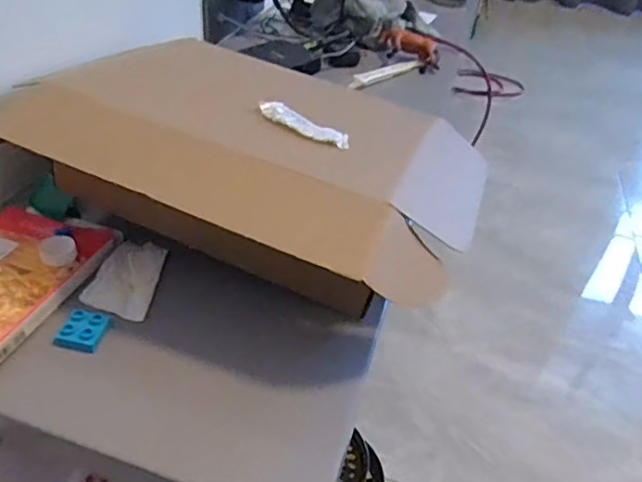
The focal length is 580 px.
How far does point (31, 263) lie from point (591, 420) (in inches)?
29.31

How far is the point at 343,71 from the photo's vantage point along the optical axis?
0.955 metres

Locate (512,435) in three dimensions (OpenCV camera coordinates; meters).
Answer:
(0.262, 0.266, 0.805)

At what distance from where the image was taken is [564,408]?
2.742ft

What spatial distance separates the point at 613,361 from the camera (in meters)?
0.910

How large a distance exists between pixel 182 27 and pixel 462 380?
0.789 m

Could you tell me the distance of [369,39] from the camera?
1.015m

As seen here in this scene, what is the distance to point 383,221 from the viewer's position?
1.431 ft

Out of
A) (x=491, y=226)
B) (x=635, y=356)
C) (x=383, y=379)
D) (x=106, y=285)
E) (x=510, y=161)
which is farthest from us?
(x=510, y=161)

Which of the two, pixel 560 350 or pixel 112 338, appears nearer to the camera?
pixel 112 338

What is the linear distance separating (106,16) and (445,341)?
0.843 meters

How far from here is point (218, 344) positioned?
0.490 metres

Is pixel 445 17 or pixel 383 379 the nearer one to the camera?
pixel 383 379

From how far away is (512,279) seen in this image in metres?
1.041

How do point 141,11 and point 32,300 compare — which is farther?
point 141,11

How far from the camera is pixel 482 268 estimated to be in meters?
1.053

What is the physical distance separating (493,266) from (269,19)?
0.618 meters

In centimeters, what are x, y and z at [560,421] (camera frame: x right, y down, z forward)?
(33.3, 25.1, 82.2)

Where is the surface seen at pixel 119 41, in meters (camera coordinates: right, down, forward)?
(-0.384, -0.379, 1.074)

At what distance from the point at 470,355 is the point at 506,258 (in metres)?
0.246

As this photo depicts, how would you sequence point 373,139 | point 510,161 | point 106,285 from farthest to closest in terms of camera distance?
point 510,161 > point 373,139 > point 106,285

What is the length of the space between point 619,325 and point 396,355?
38.3 centimetres

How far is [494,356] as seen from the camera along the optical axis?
0.915m
